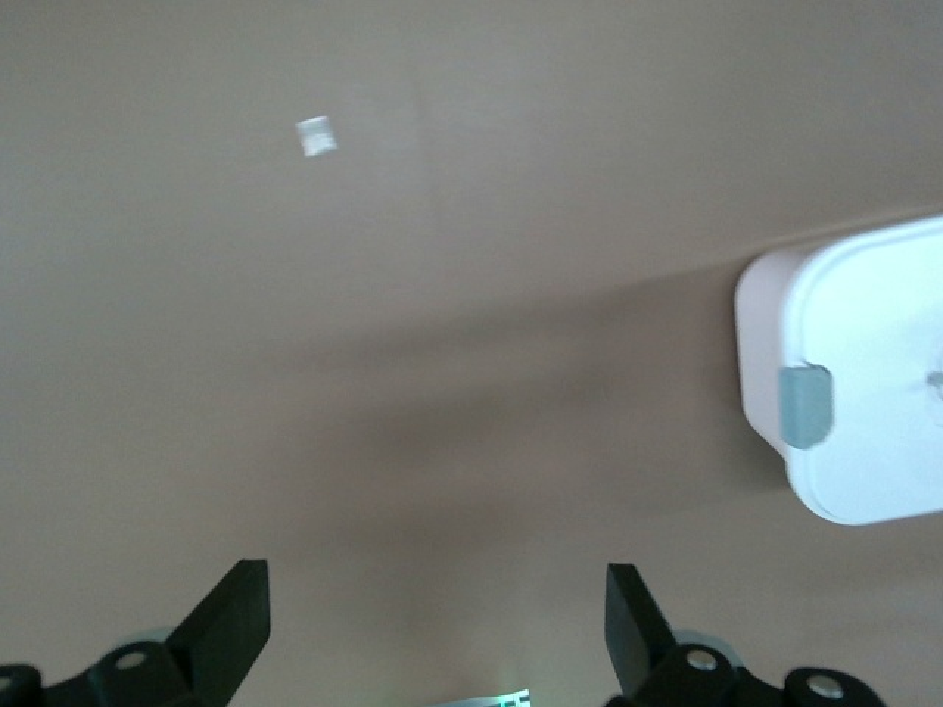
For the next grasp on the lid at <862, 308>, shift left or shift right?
right
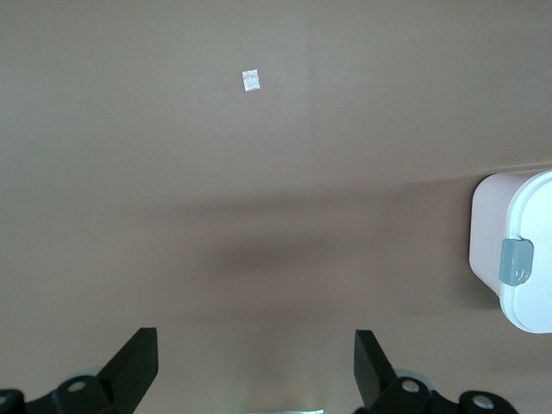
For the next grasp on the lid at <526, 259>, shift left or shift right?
right
